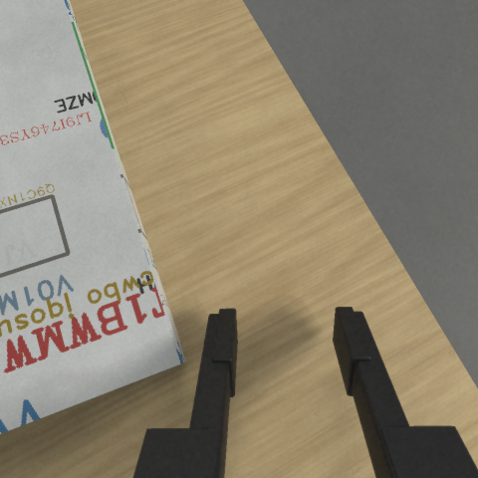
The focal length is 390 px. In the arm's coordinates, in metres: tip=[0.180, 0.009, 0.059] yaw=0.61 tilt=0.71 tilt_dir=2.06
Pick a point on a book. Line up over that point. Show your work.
Book: at (30, 228)
Where the gripper would land if lowered vertically: (280, 326)
Offset right in the image ≈ -0.101 m
Offset up in the image ≈ 0.039 m
Image right, in the arm's axes = (cos(yaw), sin(yaw)) = (cos(0.61), sin(0.61)) = (0.820, 0.573)
Image up, in the arm's axes = (-sin(yaw), cos(yaw)) = (-0.573, 0.820)
Move = offset right * image right + offset up * image up = -0.101 * (0.820, 0.573) + 0.039 * (-0.573, 0.820) = (-0.105, -0.026) m
Goal = tip + move = (0.180, 0.009) + (-0.105, -0.026) = (0.075, -0.017) m
Distance to move = sqrt((-0.105)^2 + (-0.026)^2) = 0.108 m
Lined up before the move (within 0.02 m)? 0.108 >= 0.02, so no
